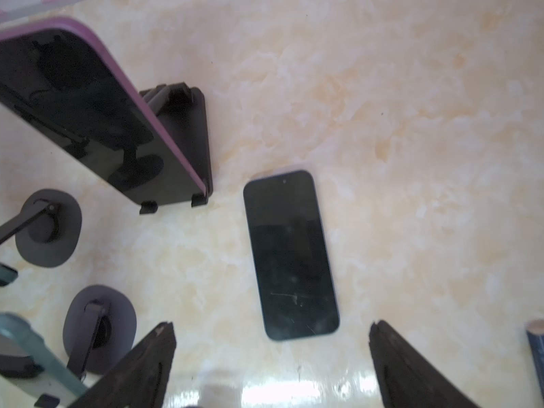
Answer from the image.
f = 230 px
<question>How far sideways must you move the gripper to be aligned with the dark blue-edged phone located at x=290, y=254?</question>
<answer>right: 2.1 cm</answer>
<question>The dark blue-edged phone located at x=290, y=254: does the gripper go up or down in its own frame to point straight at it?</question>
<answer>down</answer>
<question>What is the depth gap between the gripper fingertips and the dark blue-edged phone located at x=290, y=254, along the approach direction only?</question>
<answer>11.4 cm</answer>
